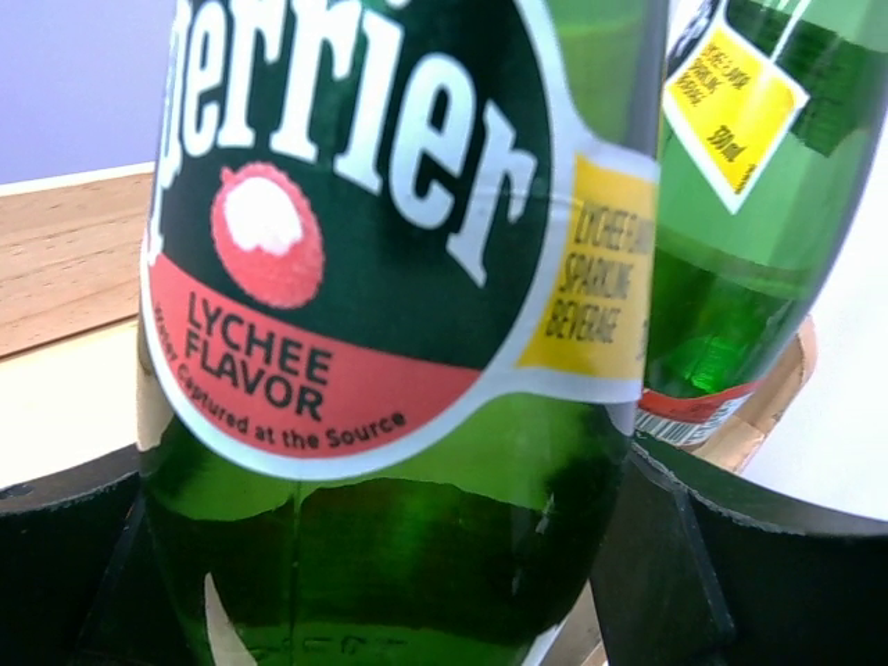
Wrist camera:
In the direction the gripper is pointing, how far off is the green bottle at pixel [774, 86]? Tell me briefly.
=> Around 32 mm forward.
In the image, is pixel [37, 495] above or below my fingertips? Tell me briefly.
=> Pixel [37, 495] appears below the fingertips in the image.
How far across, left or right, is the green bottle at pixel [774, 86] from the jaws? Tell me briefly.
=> It comes to 76 mm to the right.
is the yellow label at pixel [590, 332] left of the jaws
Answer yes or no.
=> No.
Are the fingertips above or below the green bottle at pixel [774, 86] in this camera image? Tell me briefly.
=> In the camera image, the fingertips are below the green bottle at pixel [774, 86].
